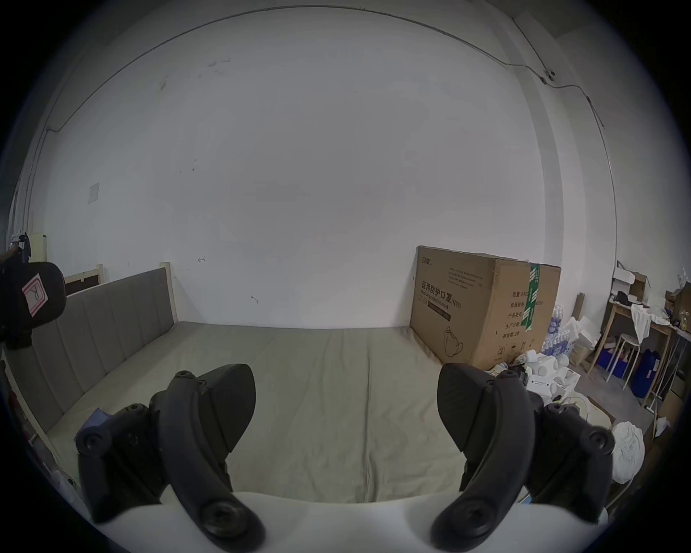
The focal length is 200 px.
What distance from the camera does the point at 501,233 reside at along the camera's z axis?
1.172 meters

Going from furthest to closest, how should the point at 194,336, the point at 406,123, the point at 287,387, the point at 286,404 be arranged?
1. the point at 406,123
2. the point at 194,336
3. the point at 287,387
4. the point at 286,404

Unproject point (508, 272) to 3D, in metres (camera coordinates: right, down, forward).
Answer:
(0.564, -0.014, 0.560)

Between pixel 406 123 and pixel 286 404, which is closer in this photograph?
pixel 286 404

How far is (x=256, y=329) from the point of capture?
3.459ft

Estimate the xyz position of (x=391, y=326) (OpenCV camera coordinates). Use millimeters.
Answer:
(281, 302, 1204)

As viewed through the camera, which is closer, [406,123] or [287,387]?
[287,387]

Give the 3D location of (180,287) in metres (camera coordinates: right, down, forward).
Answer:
(-1.028, 0.068, 1.005)

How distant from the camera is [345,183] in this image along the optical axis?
3.310 feet

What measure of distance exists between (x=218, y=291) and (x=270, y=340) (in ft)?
1.451

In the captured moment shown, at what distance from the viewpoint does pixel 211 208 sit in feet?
3.110

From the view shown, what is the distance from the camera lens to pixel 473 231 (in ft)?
3.752

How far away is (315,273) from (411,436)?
0.871 m

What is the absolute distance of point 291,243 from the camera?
104.3cm

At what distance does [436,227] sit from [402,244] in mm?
247

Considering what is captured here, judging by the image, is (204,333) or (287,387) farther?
(204,333)

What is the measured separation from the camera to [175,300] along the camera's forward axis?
1.013m

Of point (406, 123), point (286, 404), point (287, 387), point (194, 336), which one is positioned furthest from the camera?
point (406, 123)

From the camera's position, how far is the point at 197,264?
3.271ft

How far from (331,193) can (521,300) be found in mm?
1006

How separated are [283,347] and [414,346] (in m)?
0.647

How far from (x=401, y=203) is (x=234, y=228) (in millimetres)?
927

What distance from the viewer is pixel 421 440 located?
41.9 cm
